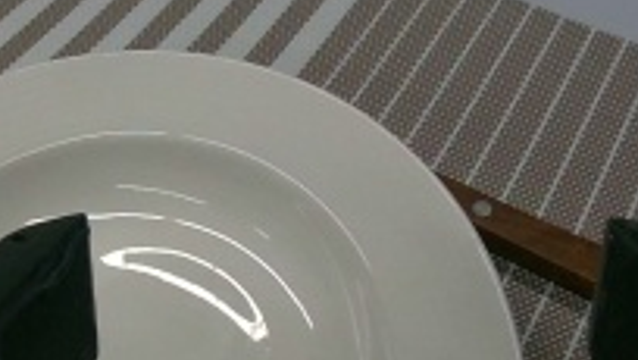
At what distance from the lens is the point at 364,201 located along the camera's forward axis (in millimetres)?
193

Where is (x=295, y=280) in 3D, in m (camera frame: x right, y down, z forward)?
(-0.007, 0.029, 0.196)

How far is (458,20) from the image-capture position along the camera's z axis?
27.7cm

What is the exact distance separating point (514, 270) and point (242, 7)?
151 millimetres

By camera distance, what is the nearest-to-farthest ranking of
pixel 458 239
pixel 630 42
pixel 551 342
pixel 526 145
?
1. pixel 458 239
2. pixel 551 342
3. pixel 526 145
4. pixel 630 42

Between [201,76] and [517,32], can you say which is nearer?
[201,76]

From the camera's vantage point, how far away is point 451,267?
7.00 inches

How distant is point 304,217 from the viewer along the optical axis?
19.8 cm

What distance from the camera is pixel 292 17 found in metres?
0.278

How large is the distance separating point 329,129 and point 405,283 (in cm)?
5.3

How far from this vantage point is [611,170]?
23.8 cm

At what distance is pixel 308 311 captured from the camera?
7.52 inches

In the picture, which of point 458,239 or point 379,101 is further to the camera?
point 379,101

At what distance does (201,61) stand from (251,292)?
0.250 feet

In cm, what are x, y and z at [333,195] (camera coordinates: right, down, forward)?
(0.4, 0.5, 19.6)

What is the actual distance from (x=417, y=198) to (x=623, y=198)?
8.5 centimetres

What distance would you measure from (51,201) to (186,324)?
0.058m

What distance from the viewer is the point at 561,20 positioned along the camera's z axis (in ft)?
0.909

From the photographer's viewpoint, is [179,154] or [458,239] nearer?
[458,239]

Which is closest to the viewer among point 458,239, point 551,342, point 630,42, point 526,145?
point 458,239

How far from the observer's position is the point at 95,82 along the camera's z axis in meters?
0.215

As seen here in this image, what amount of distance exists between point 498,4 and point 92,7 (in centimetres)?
16.7

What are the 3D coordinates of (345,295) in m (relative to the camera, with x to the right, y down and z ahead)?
(0.007, 0.032, 0.186)
